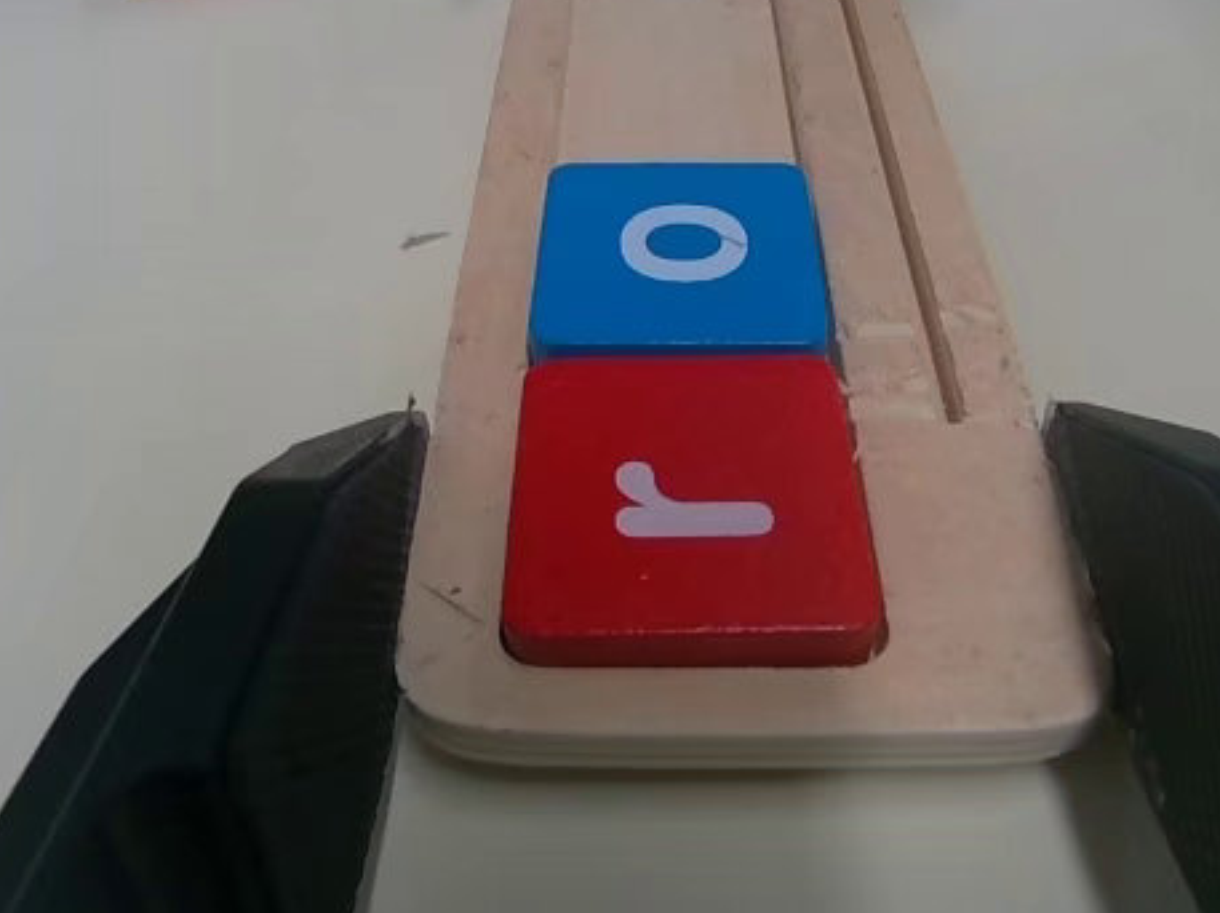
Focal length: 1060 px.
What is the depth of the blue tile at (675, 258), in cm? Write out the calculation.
True size ≈ 2.9 cm
Endpoints: (538, 262), (820, 254)
Size in the image = √((820 - 538)² + (262 - 254)²) = 282 px
Depth = focal length × true size / size in the image = 1060 × 2.9 / 282 = 10.9 cm
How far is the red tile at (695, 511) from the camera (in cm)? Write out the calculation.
True size ≈ 2.9 cm
Endpoints: (511, 511), (863, 511)
Size in the image = 863 - 511 = 352 px
Depth = focal length × true size / size in the image = 1060 × 2.9 / 352 = 8.7 cm
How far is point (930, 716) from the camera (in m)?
0.078
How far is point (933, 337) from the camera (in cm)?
11.0
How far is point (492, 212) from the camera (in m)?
0.128
